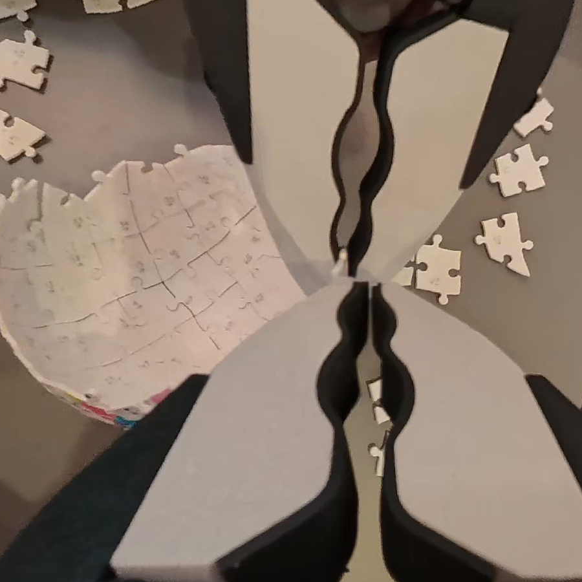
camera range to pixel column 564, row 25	12 cm
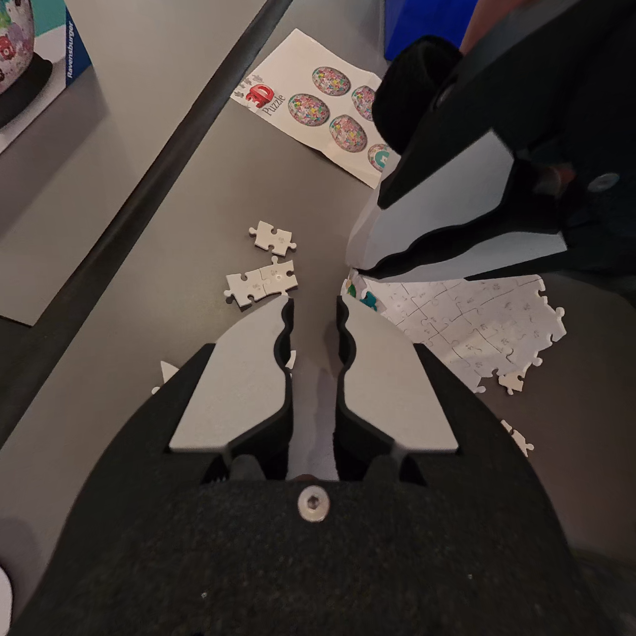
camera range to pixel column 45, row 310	18 cm
